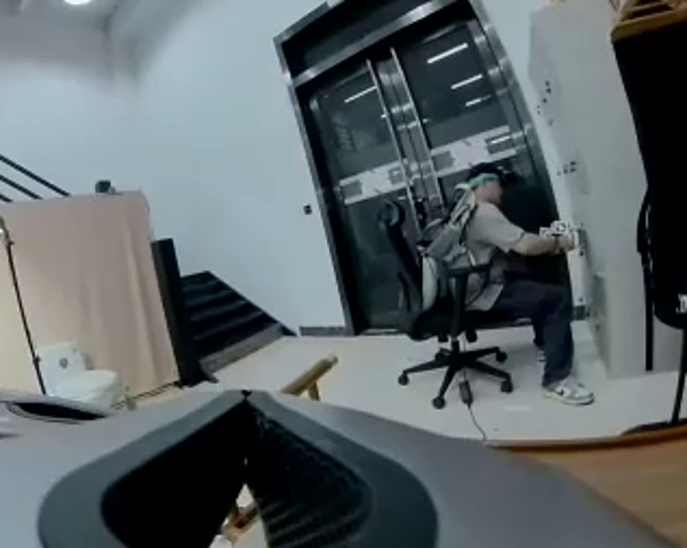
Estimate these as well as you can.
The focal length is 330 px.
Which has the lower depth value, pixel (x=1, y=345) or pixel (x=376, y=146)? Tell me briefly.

Pixel (x=1, y=345), I think.

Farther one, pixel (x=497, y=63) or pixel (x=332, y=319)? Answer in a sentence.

Pixel (x=332, y=319) is deeper.

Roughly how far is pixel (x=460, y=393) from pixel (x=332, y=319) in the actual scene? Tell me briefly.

Roughly 1.67 meters.

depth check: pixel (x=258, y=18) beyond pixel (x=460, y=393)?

yes

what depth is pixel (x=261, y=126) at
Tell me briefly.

3.11 meters.

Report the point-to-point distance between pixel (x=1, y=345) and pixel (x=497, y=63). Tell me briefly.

Around 4.32 meters.

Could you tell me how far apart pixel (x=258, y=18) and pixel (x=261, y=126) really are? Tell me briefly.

Around 1.23 meters, point to point.

